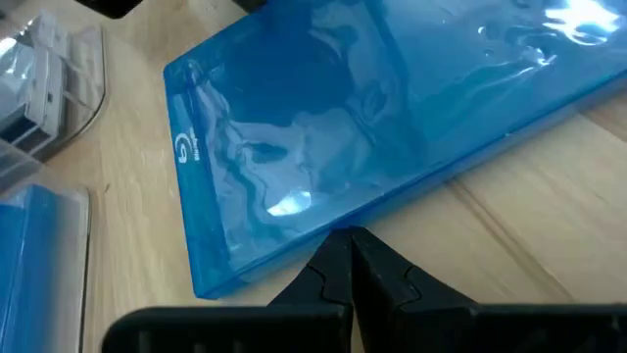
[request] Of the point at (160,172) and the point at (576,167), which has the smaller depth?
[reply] The point at (576,167).
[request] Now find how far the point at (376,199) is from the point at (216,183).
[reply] 7.1 centimeters.
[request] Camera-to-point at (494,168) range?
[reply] 10.5 centimeters.
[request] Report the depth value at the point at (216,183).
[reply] 14.0 centimeters.
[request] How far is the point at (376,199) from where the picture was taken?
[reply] 11.2 centimeters.
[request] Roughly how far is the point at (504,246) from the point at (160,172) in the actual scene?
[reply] 15.6 centimeters.
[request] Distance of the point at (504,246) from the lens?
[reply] 9.5 centimeters.
